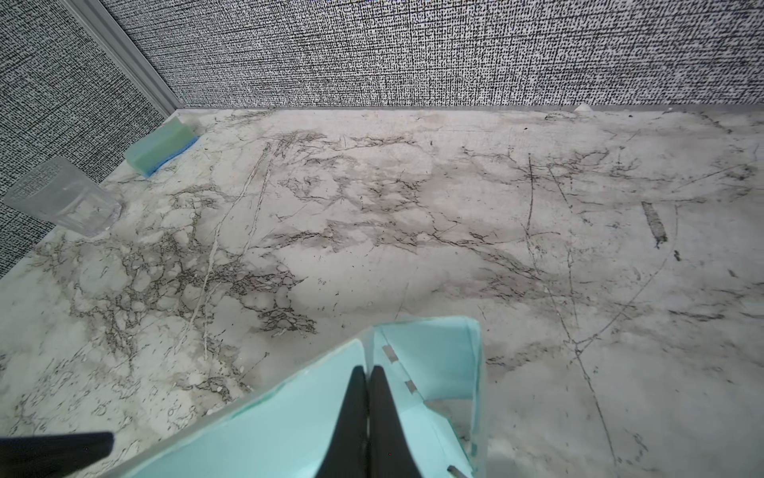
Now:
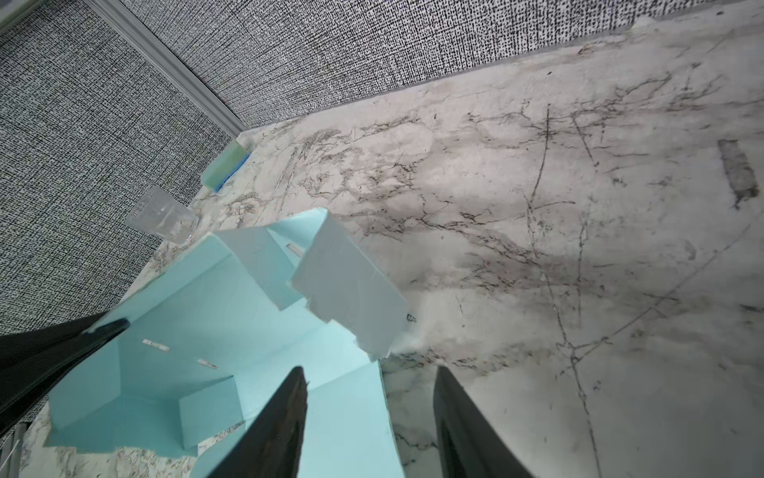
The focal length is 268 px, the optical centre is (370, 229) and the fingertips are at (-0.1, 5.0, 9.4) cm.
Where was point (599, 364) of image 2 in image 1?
[595, 354]
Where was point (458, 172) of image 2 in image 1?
[462, 197]
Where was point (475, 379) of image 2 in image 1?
[505, 374]
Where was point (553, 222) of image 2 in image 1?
[547, 247]
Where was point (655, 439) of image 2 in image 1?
[636, 402]
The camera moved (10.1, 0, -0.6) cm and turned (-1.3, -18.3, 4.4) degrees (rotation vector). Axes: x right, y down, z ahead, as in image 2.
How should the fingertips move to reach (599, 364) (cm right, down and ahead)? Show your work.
Match in image 1: (595, 354)
Lens distortion: small
Without the rotation = (595, 354) rotated by (1.3, 18.3, -4.4) degrees = (815, 373)
Parallax in x = 815 - 599 = 216 px
Pixels from centre = 815 - 370 = 445 px
Depth = (focal length × move right - pixels from centre × move ahead) / parallax = (268 × 10.1 - 445 × (-0.6)) / 216 = (2706.8 - (-267)) / 216 = 2973.8 / 216 = 13.8 cm
Right of the camera ≈ 11.9 cm
Down from the camera ≈ 6.6 cm
Offset = (right, down, depth) - fingertips = (11.9, 6.6, 13.8) - (-0.1, 5.0, 9.4) = (12.0, 1.6, 4.4) cm
Would closing now pinch that exact spot? no
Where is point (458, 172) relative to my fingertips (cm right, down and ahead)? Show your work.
Match in image 1: (462, 197)
Lens distortion: small
Without the rotation = (462, 197) rotated by (1.3, 18.3, -4.4) degrees = (570, 172)
Parallax in x = 570 - 458 = 112 px
Pixels from centre = 570 - 370 = 200 px
Depth = (focal length × move right - pixels from centre × move ahead) / parallax = (268 × 10.1 - 200 × (-0.6)) / 112 = (2706.8 - (-120)) / 112 = 2826.8 / 112 = 25.2 cm
Right of the camera ≈ 8.3 cm
Down from the camera ≈ -5.0 cm
Offset = (right, down, depth) - fingertips = (8.3, -5.0, 25.2) - (-0.1, 5.0, 9.4) = (8.4, -10.0, 15.8) cm
Would closing now pinch that exact spot? no
